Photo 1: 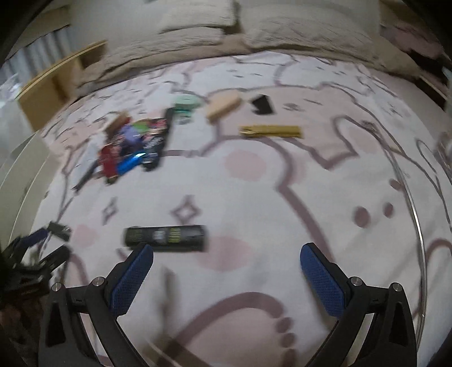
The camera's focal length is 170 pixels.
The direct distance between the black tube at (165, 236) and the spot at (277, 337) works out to 4.6 inches.
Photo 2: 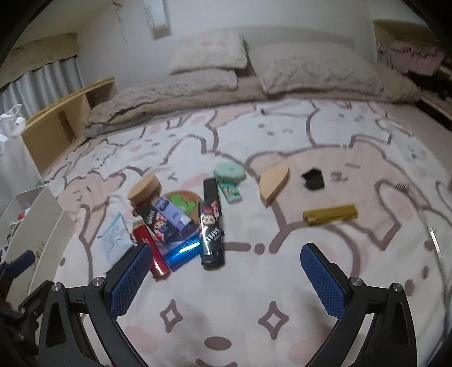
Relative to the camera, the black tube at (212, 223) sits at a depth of 7.7 inches.
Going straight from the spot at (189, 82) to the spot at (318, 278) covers 31.1 inches.
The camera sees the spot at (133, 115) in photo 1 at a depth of 12.0 inches.
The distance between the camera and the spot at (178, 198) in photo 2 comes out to 10.2 inches.
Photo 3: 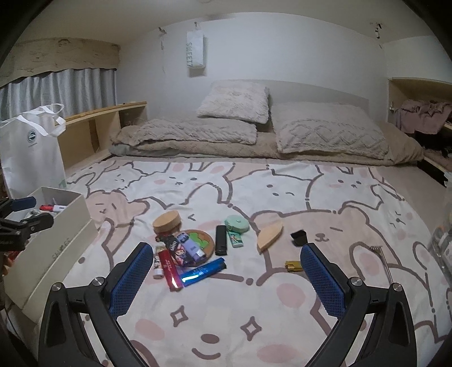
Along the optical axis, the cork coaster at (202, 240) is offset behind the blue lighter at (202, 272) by 2.6 inches.
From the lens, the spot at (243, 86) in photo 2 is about 24.1 inches away.
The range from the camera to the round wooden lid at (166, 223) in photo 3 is 13.5 inches.
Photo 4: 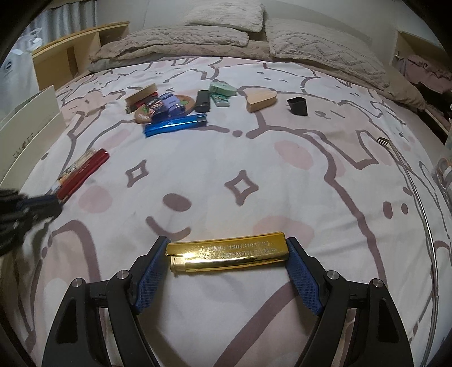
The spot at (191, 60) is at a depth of 18.4 inches.
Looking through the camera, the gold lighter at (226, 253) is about 3.9 inches away.
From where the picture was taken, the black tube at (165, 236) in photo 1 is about 5.3 inches away.
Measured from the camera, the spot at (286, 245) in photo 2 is 7.1 inches away.
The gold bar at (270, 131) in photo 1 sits 8.0 inches from the camera.
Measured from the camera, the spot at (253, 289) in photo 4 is 3.7 inches away.
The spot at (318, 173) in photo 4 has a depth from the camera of 6.2 inches.
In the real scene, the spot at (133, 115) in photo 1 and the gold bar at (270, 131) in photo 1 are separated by 11.4 inches, point to point.
